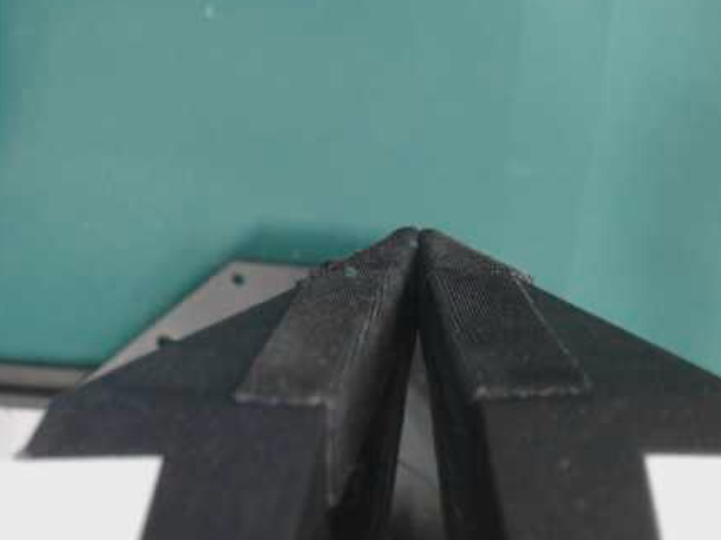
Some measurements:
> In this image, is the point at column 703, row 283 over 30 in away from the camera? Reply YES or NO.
NO.
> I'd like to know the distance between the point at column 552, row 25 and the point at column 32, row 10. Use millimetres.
About 204 mm apart.
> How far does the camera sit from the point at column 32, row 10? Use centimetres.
I'd estimate 41.2 cm.
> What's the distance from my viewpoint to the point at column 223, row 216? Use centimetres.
Looks like 43.4 cm.
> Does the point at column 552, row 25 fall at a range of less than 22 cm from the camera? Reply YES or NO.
NO.
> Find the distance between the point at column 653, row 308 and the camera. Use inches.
The camera is 17.6 in from the point at column 653, row 308.
